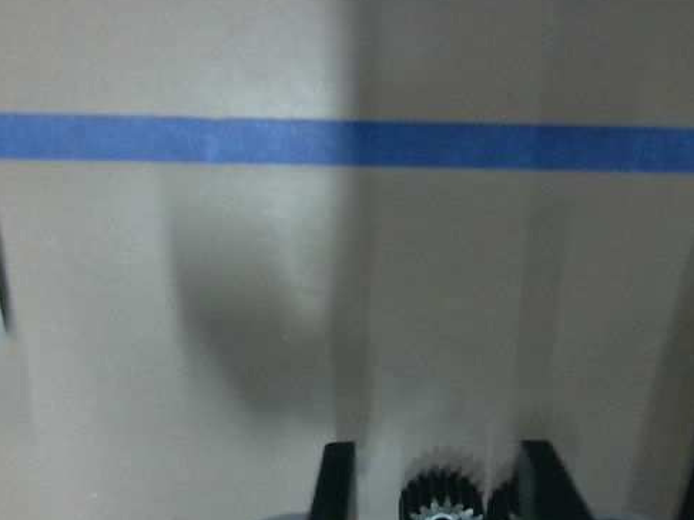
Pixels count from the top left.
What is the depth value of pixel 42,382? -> I'd estimate 16.4 centimetres.
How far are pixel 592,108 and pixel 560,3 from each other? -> Just about 2.3 centimetres.
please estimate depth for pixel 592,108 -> Its depth is about 13.8 centimetres.
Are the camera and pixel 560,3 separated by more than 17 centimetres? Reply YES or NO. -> NO
